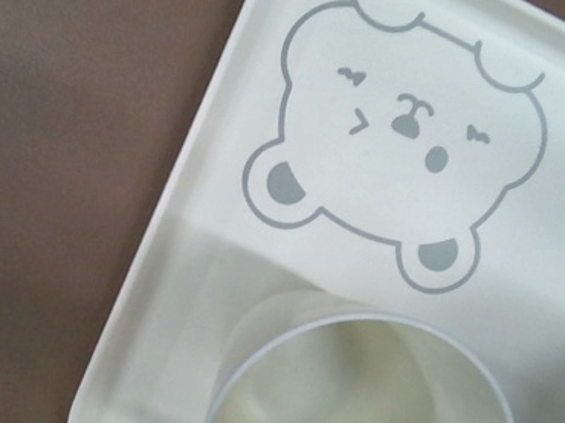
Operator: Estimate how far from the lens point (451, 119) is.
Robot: About 8.7 inches.
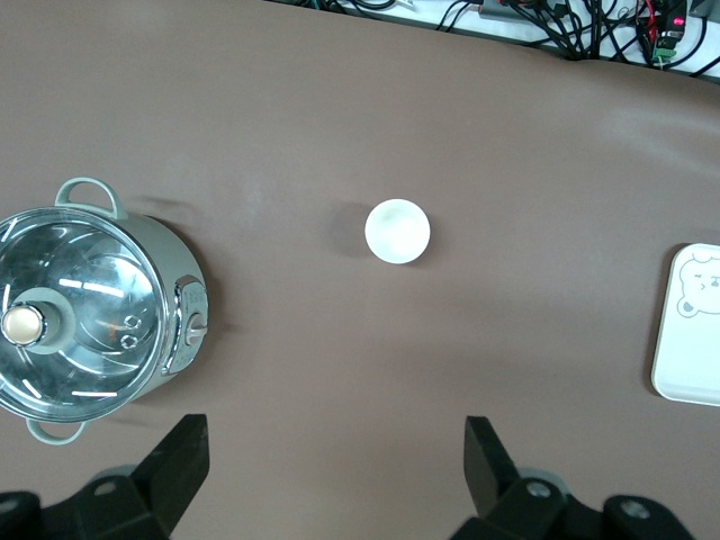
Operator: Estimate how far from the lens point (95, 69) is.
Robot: About 23.3 inches.
